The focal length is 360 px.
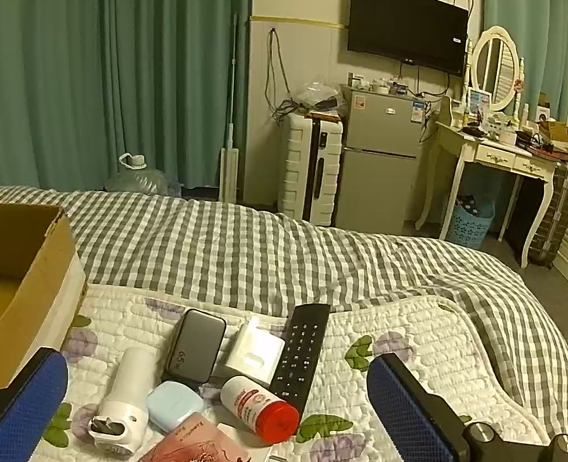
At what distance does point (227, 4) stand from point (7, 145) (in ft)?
4.717

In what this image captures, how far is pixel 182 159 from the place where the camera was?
2196mm

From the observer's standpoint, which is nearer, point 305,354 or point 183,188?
point 305,354

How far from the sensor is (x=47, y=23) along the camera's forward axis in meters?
1.220

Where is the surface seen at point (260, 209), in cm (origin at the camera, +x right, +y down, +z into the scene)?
(-14.2, -13.6, 224.1)

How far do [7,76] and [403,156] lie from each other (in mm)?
1864

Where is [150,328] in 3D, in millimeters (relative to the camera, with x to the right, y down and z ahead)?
(-133, 99, 337)

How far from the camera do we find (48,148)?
1431 mm

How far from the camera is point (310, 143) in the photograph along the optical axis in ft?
5.559

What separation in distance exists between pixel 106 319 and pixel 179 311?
0.259 ft

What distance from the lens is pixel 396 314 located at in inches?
15.16

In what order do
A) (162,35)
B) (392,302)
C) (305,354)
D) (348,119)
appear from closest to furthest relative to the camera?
(305,354) < (392,302) < (348,119) < (162,35)

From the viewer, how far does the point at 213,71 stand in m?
1.980

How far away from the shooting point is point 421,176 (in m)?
2.062

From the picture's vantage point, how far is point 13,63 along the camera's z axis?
1.059 meters

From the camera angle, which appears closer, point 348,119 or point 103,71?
point 348,119

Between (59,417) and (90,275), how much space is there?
185mm

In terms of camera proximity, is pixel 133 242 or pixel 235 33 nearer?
pixel 133 242

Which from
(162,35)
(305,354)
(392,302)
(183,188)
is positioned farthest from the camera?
(183,188)

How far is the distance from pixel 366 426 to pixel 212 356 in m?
0.157

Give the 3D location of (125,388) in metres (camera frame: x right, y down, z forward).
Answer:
(-0.128, 0.131, 0.259)

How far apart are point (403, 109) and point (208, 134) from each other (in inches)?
46.09

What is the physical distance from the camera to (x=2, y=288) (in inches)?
12.99
